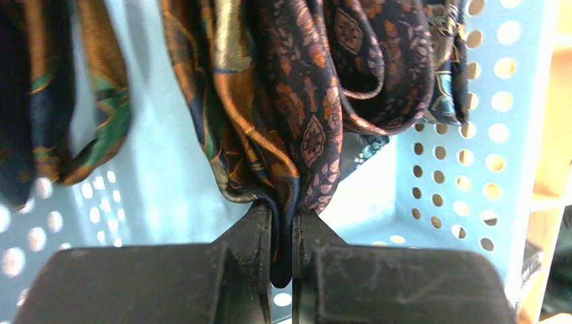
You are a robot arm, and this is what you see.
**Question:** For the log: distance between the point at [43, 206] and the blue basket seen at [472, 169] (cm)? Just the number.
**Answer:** 21.2

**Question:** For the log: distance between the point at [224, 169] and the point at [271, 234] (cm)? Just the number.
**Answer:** 3.7

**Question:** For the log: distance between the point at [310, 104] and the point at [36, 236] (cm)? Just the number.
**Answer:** 14.1

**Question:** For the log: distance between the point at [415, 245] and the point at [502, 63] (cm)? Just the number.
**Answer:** 11.6

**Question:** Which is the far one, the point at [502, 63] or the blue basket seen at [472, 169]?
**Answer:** blue basket seen at [472, 169]

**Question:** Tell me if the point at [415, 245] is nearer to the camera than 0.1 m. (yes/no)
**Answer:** No

